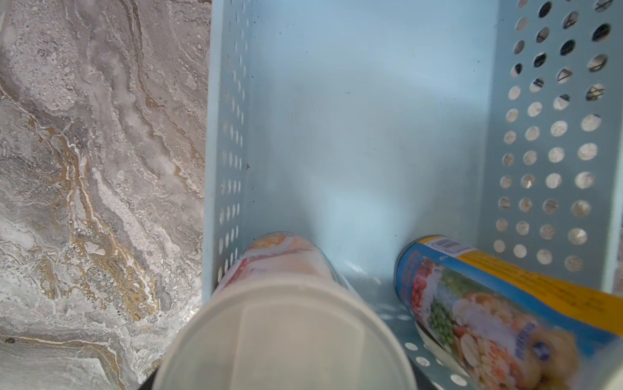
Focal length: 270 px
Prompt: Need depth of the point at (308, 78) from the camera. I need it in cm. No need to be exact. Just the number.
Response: 21

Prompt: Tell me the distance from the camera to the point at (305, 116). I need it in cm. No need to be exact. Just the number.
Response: 21

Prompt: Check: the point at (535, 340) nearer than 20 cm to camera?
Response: Yes.

